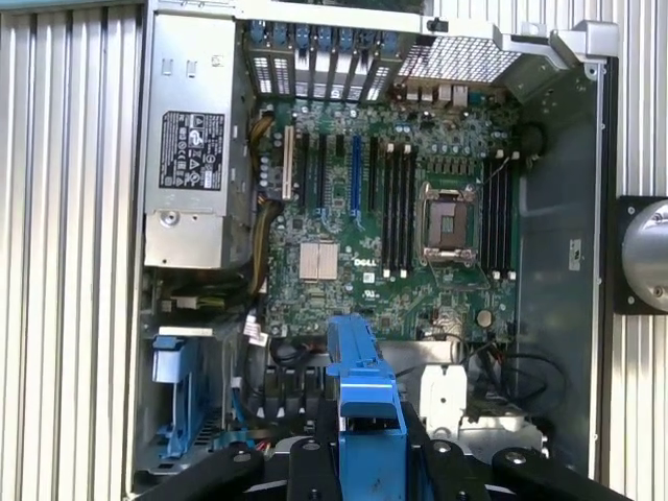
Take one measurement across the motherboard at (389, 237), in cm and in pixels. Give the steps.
Real size ≈ 28.7 cm
Edges: (389, 103), (389, 338)
Size in pixels = 338 - 103 = 235 px
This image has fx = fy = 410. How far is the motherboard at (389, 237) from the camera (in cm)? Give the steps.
Distance from the camera = focal length * real size / size in pixels = 410 * 28.7 / 235 = 50.1 cm
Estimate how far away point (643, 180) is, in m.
0.55
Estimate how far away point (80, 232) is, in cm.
49.6
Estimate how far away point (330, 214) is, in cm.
49.2
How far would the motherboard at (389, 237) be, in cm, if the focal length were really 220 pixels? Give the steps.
Distance from the camera = focal length * real size / size in pixels = 220 * 28.7 / 235 = 26.9 cm
